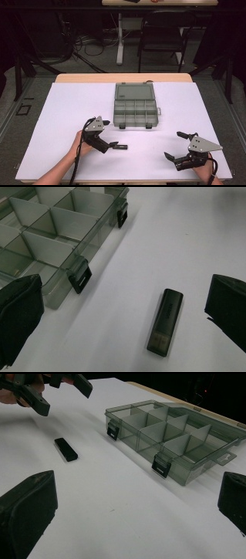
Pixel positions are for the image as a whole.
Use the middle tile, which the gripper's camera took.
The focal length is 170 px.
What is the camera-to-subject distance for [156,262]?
0.660 feet

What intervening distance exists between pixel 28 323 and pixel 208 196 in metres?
0.347

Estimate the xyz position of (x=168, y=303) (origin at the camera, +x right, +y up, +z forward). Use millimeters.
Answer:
(42, -22, 158)

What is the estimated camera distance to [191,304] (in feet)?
0.552

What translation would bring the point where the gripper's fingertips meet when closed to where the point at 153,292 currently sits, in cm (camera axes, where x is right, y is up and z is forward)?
(2.8, -0.6, 6.1)

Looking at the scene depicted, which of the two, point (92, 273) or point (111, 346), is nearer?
point (111, 346)

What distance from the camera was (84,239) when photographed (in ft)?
0.527

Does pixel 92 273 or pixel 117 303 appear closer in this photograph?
pixel 117 303

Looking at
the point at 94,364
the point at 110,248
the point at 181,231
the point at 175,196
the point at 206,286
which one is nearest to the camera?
the point at 94,364

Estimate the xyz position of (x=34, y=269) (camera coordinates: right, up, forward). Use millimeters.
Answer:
(-102, 12, 185)

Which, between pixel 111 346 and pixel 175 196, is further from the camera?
pixel 175 196

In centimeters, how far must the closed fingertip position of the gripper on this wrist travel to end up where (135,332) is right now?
5.2

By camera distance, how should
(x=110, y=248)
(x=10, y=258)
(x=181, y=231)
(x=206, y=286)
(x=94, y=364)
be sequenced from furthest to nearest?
(x=181, y=231) > (x=110, y=248) > (x=206, y=286) > (x=10, y=258) > (x=94, y=364)

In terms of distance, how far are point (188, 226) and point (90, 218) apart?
146mm

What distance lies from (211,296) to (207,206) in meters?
0.264

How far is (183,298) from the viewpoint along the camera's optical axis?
0.172 metres

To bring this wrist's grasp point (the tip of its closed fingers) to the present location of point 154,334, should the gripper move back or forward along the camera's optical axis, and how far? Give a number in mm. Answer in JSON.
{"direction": "forward", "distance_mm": 26}

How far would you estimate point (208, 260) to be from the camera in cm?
20.7

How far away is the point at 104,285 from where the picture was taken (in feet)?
0.582

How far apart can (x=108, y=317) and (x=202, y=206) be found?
0.250m

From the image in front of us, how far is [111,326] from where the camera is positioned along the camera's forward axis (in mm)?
150

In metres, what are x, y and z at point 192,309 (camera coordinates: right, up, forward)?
(0.067, -0.029, 0.165)

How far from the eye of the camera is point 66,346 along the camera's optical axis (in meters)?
0.137

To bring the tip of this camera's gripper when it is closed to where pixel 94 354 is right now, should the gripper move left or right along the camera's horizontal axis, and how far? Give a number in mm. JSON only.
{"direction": "left", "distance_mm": 26}

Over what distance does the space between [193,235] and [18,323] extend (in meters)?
0.234

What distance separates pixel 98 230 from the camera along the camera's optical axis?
18.1cm

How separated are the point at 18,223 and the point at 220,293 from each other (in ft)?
0.842
